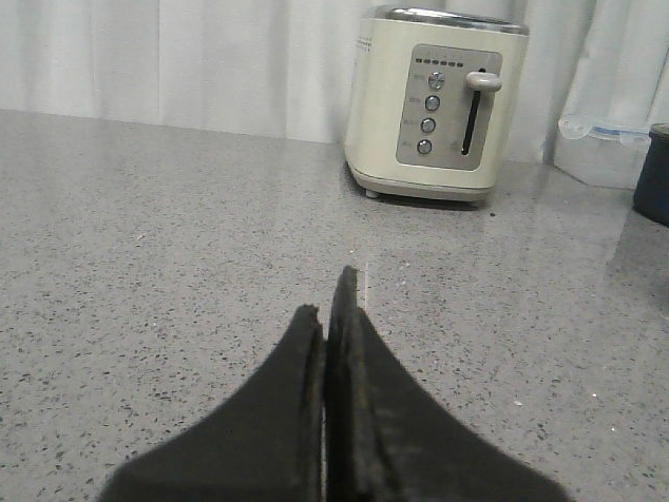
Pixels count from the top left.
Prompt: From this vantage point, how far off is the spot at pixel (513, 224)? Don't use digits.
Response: fifty-one centimetres

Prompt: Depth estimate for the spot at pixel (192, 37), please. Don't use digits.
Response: sixty-nine centimetres

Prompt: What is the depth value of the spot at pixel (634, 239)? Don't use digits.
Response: fifty centimetres

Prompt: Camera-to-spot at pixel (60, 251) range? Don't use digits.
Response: thirty-five centimetres

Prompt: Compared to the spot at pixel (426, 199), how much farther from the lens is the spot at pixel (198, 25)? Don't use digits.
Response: fourteen centimetres

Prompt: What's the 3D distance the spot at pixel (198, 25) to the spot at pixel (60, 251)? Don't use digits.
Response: forty-five centimetres

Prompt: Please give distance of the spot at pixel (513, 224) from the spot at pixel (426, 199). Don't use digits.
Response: nine centimetres

